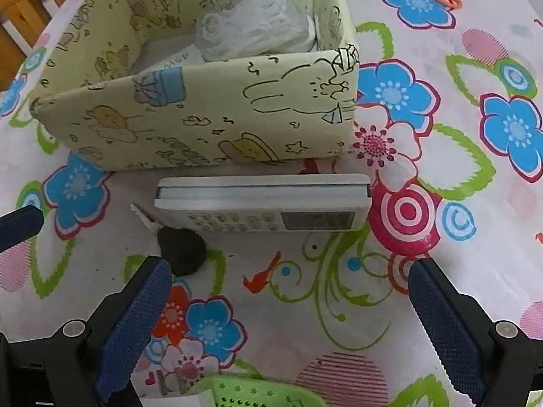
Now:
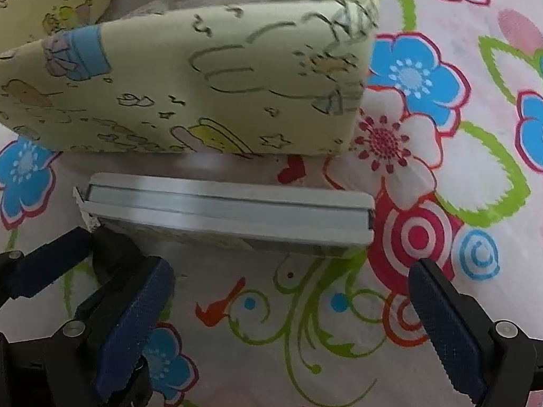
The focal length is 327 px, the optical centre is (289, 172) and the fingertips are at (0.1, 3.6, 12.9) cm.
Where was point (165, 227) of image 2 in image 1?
[220, 218]
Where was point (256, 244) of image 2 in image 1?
[290, 226]
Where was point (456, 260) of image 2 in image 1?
[439, 225]
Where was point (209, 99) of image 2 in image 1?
[252, 118]
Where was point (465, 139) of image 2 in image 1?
[438, 137]
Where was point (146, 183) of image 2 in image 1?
[207, 182]
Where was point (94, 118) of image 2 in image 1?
[159, 137]
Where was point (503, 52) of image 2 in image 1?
[467, 65]
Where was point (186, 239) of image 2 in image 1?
[233, 227]
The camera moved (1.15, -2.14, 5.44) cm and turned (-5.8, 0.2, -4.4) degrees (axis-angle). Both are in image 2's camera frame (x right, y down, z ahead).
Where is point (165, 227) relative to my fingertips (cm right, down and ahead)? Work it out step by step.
In image 1: (220, 218)
Lens distortion: too large to triangulate
Depth by eye ≈ 12.0 cm
Right of the camera ≈ -4.9 cm
Down from the camera ≈ 2.1 cm
From the fingertips = (right, down, depth) − fingertips = (-4.9, 2.1, 12.0) − (0.1, 3.6, 12.9) = (-5.0, -1.5, -0.9) cm
Between the fingers? maybe
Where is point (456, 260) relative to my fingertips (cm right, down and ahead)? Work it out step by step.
In image 1: (439, 225)
Lens distortion: significant, but it mostly cancels in the depth
With the camera's turn undone = (439, 225) rotated by (5.8, -0.2, 4.4) degrees = (433, 203)
Parallax in y = 203 − 260 = -57 px
Pixels from centre = 203 − 172 = 31 px
Depth = (focal length × move down − pixels from centre × move ahead) ÷ parallax = (327 × (-2.14) − 31 × 5.44) ÷ (-57) = (-699.78 − 168.64) ÷ (-57) = -868.42 ÷ (-57) = 15.2 cm
Right of the camera ≈ 8.8 cm
Down from the camera ≈ 4.6 cm
From the fingertips = (right, down, depth) − fingertips = (8.8, 4.6, 15.2) − (0.1, 3.6, 12.9) = (8.7, 1.0, 2.3) cm
Between the fingers? no
